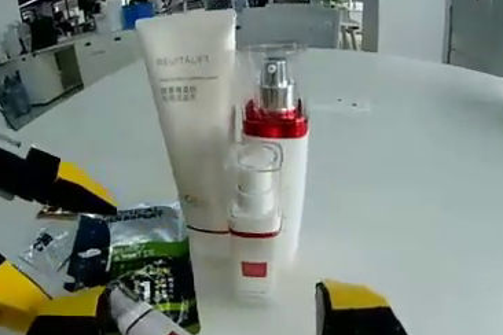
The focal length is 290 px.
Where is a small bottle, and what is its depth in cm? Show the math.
Pixel: (253, 213)
Endpoints: (230, 221), (281, 221)
Size in the image = 281 - 230 = 51 px
Real size ≈ 2.7 cm
Distance from the camera = focal length · real size / size in the image = 290 · 2.7 / 51 = 15.4 cm
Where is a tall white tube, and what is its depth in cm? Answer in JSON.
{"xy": [186, 45], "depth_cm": 15.5}
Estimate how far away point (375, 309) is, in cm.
7.2
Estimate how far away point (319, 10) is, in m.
0.98
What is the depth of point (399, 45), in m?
2.05
